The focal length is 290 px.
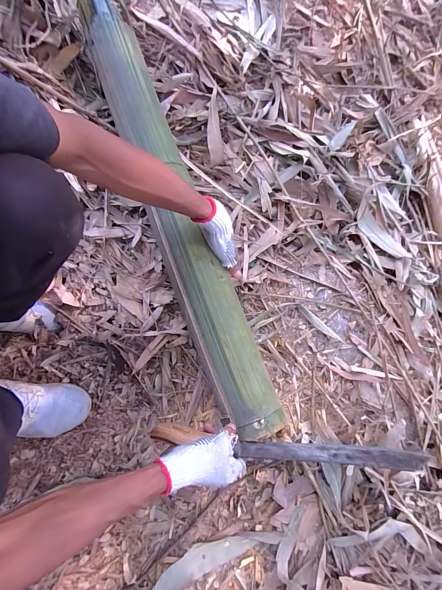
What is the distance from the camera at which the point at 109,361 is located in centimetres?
59.0

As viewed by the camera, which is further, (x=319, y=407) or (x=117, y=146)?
(x=319, y=407)

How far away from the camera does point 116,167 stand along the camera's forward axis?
37.5cm

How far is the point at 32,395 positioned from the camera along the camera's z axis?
1.697 feet

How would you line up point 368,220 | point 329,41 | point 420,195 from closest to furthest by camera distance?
point 368,220 → point 420,195 → point 329,41

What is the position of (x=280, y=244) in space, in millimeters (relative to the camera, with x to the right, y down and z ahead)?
(145, -121, 706)

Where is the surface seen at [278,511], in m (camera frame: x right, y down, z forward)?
(0.116, 0.439, 0.573)

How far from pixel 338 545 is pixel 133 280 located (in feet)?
2.205

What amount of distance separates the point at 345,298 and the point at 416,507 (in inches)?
17.13

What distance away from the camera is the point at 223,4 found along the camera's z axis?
79.1cm

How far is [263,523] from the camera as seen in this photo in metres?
0.572

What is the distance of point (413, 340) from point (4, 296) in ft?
2.559

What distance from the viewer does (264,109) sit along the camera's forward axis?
0.782 metres

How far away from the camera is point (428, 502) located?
1.820ft

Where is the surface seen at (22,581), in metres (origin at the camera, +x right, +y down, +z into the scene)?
(-0.196, 0.283, 0.281)

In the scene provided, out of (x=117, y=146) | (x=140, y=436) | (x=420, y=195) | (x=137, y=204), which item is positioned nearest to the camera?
(x=117, y=146)

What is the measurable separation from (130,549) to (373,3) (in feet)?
5.334

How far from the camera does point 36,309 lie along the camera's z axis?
58.0cm

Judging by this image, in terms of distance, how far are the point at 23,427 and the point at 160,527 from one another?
1.024 feet

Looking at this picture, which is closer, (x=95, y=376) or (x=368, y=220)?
(x=95, y=376)

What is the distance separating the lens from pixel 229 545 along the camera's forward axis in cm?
54.6

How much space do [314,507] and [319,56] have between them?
3.915 feet

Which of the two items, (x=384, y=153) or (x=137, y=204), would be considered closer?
(x=137, y=204)
